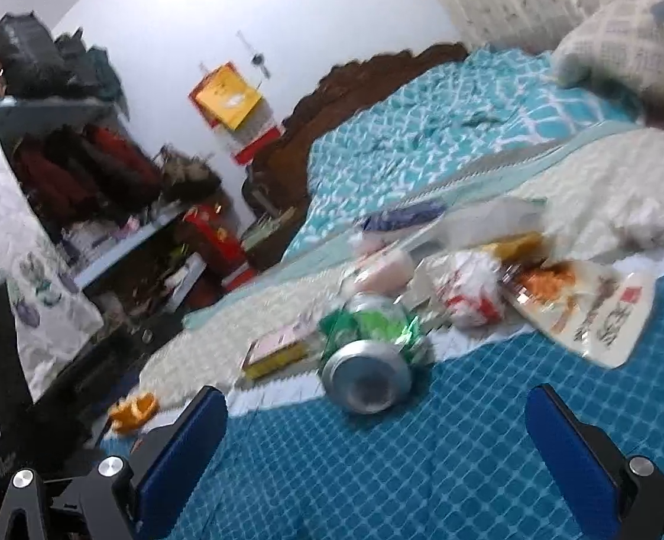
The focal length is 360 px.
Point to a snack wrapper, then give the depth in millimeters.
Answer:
[589, 311], 205 millimeters

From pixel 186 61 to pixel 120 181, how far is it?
105.9cm

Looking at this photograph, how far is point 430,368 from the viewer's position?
0.273m

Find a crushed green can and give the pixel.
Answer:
(370,352)

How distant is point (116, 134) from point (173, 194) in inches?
21.36

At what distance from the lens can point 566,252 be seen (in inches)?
11.18

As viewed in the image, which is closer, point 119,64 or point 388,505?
point 388,505

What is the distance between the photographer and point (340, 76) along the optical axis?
2116 millimetres

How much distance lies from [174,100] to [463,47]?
1.991 metres

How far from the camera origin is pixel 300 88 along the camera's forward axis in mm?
2182

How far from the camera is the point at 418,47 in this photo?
2076mm

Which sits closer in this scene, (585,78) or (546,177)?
(546,177)

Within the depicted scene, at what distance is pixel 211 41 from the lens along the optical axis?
2.037 meters

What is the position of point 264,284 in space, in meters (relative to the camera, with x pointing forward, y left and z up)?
(0.771, 0.144, -0.029)

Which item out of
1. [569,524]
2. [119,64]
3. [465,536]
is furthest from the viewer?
[119,64]

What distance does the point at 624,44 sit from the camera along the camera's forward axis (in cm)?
40.7

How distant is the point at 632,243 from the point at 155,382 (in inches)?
31.88

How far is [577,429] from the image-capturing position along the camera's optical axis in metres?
0.068

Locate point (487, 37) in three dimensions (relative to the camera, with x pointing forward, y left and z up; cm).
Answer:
(181.8, -92.4, 149.8)
